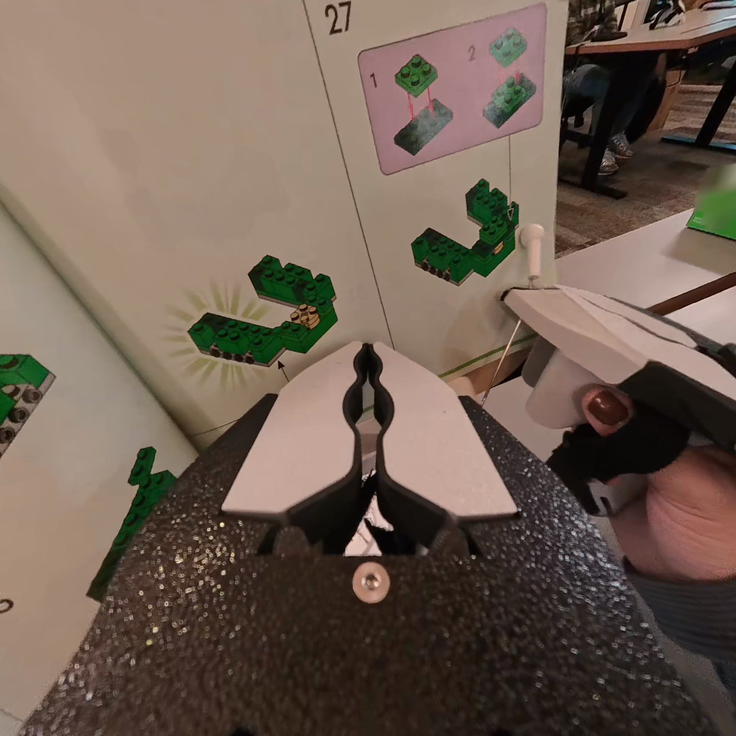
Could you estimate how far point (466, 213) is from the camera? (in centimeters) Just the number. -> 13.3
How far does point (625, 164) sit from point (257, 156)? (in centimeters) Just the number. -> 341.4
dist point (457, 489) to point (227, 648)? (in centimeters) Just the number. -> 4.8
